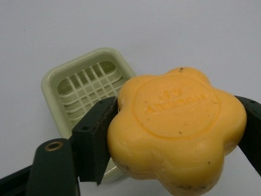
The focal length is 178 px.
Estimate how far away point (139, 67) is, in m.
0.223
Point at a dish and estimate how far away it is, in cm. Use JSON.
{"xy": [81, 87], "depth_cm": 18.9}
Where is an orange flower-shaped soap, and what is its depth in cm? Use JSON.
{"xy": [179, 126], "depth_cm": 6.8}
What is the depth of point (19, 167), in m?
0.165
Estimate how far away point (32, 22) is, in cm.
24.9
